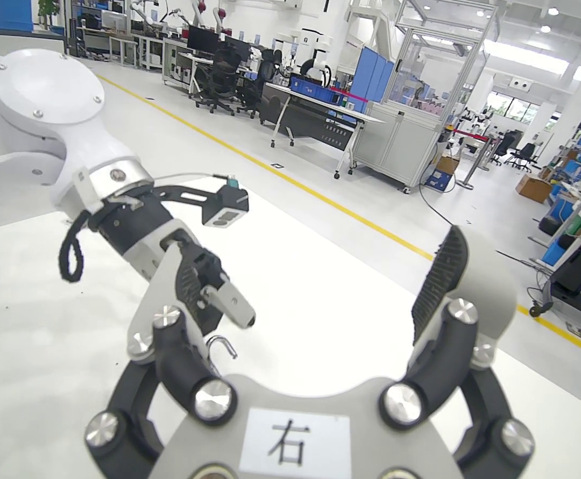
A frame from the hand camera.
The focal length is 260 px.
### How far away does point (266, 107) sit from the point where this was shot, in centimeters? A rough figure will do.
Estimated at 404 centimeters.

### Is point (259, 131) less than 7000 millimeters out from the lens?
yes

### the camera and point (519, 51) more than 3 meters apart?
yes

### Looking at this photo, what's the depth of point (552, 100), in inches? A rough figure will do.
It's about 186 inches away.

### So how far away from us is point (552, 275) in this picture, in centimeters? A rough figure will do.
Looks like 176 centimeters.

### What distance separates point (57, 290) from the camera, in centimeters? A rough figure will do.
About 38 centimeters.

